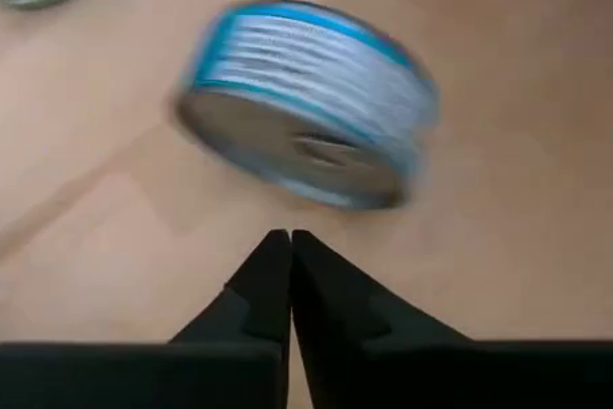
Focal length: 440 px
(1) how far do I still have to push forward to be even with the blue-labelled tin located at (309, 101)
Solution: 1.9 cm
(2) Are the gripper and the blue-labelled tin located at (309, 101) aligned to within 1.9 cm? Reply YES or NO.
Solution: NO
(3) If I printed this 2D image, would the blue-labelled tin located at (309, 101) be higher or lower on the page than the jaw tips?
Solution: higher
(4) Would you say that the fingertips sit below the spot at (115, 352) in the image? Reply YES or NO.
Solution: NO
